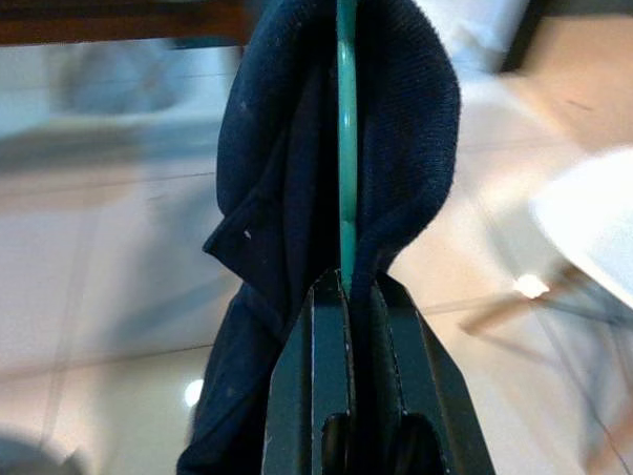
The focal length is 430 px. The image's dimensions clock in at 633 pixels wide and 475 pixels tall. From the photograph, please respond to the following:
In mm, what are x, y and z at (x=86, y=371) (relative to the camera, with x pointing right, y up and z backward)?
(-482, -280, -894)

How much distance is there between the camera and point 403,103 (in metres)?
0.09

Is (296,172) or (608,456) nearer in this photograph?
(296,172)

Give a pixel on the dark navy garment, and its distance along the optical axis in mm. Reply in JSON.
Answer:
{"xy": [296, 243], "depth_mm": 130}

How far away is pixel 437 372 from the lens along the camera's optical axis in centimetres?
7.1

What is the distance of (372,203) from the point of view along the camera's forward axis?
3.72 inches

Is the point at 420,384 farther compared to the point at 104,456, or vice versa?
the point at 104,456

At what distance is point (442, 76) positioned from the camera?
84 millimetres

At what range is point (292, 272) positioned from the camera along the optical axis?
0.435 ft

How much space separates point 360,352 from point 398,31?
66 mm

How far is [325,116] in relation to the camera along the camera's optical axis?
112mm

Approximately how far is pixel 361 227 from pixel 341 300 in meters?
0.02

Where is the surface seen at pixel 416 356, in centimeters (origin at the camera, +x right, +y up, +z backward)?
(1.7, -2.0, -7.2)

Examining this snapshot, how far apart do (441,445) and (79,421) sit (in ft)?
3.17

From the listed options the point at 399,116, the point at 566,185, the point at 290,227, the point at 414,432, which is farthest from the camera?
the point at 566,185

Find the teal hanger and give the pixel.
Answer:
[347,136]

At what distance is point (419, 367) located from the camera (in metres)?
0.07

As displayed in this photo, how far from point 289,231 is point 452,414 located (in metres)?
0.08

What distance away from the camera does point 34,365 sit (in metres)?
0.91
